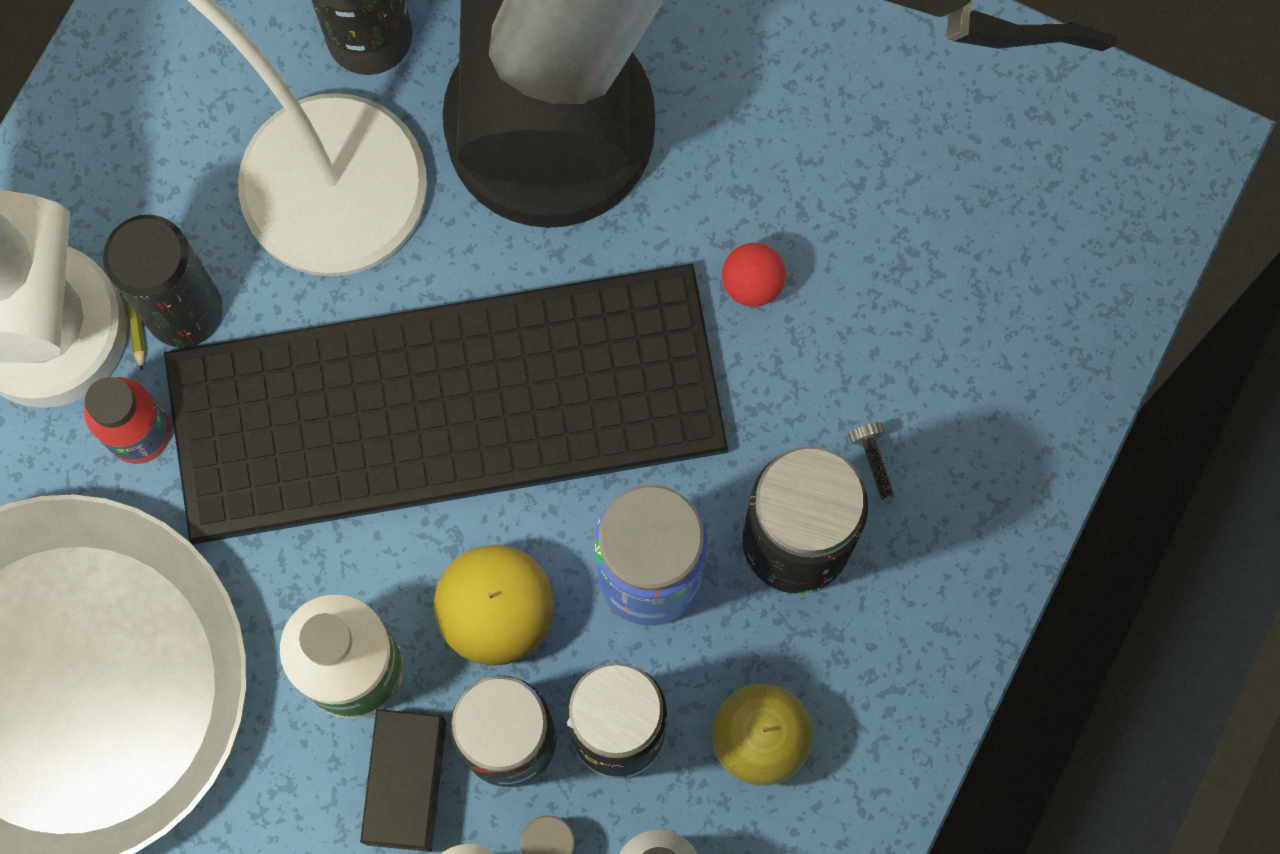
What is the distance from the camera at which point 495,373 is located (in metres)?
1.604

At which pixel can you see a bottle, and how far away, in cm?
[126,419], 152.8 cm

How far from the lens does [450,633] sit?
5.019 ft

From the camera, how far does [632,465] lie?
5.234 feet

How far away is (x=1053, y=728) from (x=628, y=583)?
517 millimetres

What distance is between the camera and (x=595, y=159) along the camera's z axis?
1539 millimetres

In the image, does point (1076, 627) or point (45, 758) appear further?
point (1076, 627)

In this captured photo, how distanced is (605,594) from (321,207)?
1.074 ft

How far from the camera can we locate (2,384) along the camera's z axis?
158.5 cm

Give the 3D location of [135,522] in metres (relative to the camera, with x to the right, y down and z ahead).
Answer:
(-0.325, 0.062, 1.563)

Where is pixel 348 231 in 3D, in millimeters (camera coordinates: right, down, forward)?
(-195, -131, 1625)

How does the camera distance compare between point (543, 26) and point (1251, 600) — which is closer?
point (1251, 600)

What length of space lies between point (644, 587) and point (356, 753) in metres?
0.252

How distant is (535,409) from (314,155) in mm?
219

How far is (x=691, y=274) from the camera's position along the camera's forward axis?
1622 millimetres

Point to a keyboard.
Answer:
[443, 403]

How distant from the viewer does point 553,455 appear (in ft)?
5.224

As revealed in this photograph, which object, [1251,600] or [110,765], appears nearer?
[1251,600]

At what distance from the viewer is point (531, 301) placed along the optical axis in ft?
5.309
